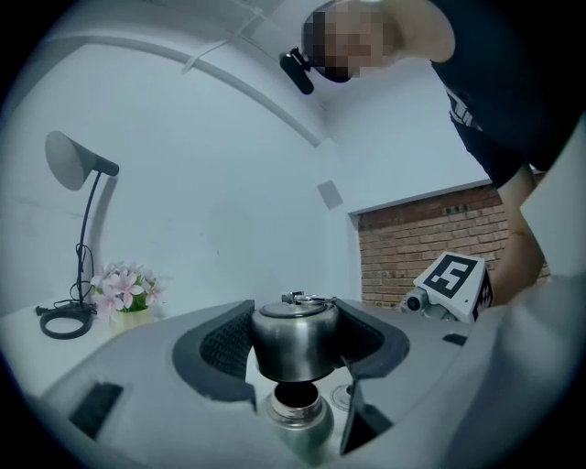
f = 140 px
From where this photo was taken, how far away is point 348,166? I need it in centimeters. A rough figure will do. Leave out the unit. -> 112
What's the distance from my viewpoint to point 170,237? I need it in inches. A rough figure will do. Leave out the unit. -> 16
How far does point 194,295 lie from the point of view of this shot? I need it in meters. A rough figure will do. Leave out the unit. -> 0.42
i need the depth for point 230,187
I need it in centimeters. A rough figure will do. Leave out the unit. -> 59
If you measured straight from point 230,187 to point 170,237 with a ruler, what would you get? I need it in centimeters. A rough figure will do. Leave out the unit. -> 33
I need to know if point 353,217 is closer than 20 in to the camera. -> no
